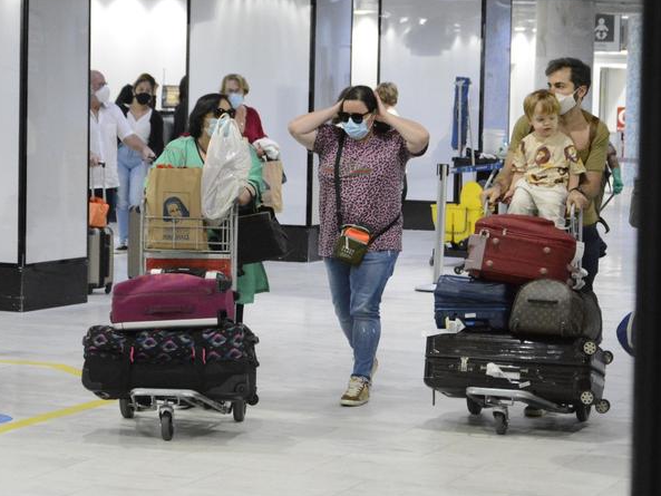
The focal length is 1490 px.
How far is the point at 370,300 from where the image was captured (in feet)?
26.8

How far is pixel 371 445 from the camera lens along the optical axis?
7375 mm

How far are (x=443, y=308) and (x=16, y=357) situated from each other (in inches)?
141

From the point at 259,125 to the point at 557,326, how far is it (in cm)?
757

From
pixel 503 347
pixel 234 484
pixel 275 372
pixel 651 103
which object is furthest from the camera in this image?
pixel 275 372

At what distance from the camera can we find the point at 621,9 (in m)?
30.5

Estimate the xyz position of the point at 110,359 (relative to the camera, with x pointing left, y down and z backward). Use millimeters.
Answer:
(1079, 548, -7358)

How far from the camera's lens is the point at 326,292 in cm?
1436

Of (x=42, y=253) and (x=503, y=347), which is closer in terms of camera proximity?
(x=503, y=347)

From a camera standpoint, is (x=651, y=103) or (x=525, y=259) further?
(x=525, y=259)

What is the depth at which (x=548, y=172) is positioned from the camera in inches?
315

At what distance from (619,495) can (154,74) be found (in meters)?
22.6

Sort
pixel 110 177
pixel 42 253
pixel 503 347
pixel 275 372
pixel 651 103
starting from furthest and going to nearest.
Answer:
pixel 110 177, pixel 42 253, pixel 275 372, pixel 503 347, pixel 651 103

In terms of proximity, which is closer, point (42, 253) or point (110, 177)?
point (42, 253)

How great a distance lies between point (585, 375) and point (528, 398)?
0.31 metres

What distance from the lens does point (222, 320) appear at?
295 inches

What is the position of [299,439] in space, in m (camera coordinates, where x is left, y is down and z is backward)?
(0.16, 0.96, -7.48)

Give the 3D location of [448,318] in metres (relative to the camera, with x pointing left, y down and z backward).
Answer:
(-0.61, 0.37, -7.76)

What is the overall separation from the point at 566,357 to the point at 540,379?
0.58 ft

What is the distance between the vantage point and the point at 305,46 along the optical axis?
57.3 feet

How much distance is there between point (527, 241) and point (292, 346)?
11.7 ft

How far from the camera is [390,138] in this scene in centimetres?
820

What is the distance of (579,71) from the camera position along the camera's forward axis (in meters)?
8.31
